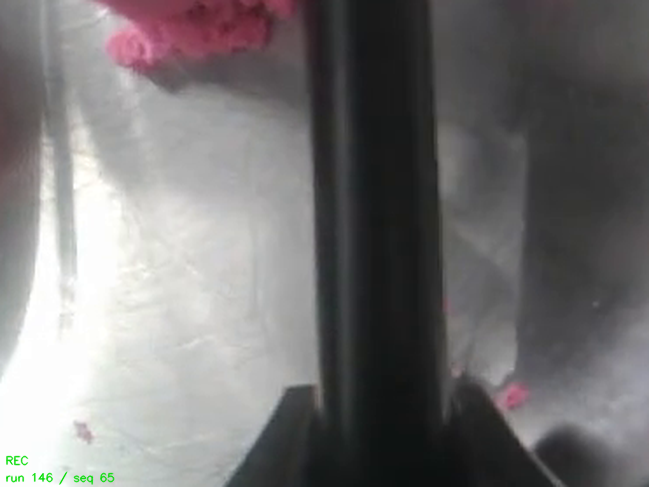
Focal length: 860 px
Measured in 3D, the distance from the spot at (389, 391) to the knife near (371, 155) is 2.9 cm.
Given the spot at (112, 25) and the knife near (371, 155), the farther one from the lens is the spot at (112, 25).
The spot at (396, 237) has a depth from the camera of 10.5 cm.
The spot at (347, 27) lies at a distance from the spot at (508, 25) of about 3.2 cm.
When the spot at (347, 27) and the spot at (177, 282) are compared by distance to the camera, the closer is the spot at (347, 27).
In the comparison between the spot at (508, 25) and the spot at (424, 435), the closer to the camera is the spot at (424, 435).
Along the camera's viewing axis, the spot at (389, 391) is 10.4 cm out.
